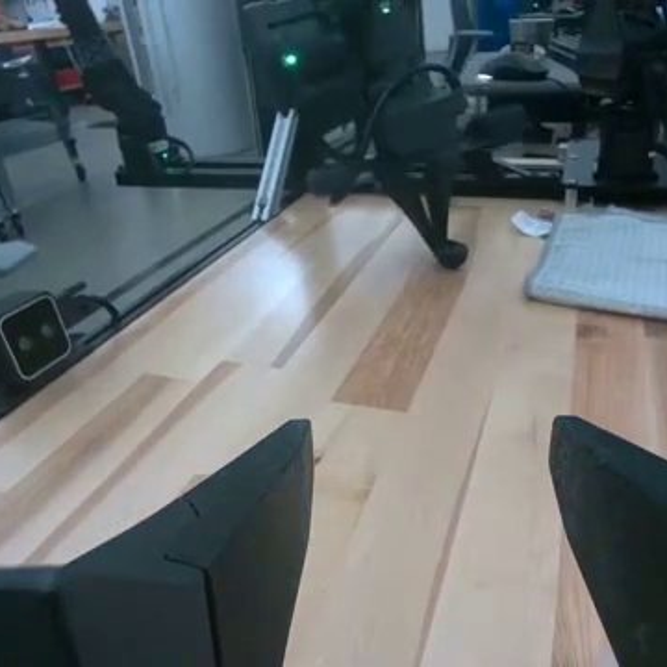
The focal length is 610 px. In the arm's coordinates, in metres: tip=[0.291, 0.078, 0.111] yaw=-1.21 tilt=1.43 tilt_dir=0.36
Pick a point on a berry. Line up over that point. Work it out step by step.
Berry: at (453, 254)
Spot straight below the gripper: below the image
Offset right in the image ~ 0.053 m
Offset up in the image ~ 0.390 m
Image right, in the arm's axes = (cos(yaw), sin(yaw)) = (cos(-1.21), sin(-1.21)) = (0.353, -0.936)
Image up, in the arm's axes = (-sin(yaw), cos(yaw)) = (0.936, 0.353)
Move = offset right * image right + offset up * image up = 0.053 * (0.353, -0.936) + 0.390 * (0.936, 0.353) = (0.384, 0.088) m
Target = tip + move = (0.291, 0.078) + (0.384, 0.088) = (0.675, 0.166) m
Distance to move = sqrt(0.384**2 + 0.088**2) = 0.394 m
Lined up before moving (within 0.02 m)? 0.394 >= 0.02, so no
